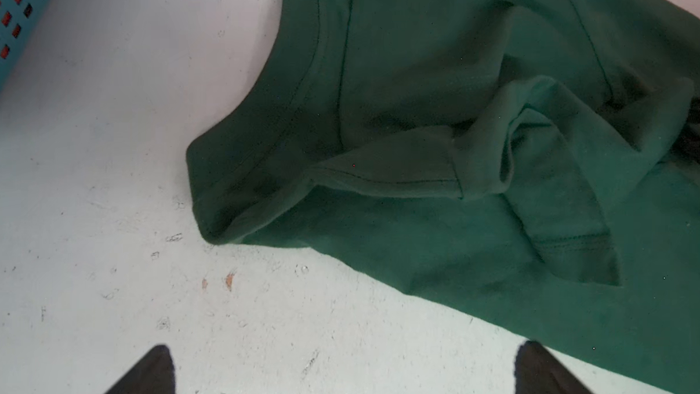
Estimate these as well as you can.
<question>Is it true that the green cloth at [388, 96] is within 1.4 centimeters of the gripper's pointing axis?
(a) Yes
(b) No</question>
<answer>b</answer>
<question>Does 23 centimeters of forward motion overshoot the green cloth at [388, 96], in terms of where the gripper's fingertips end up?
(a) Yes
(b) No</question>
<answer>a</answer>
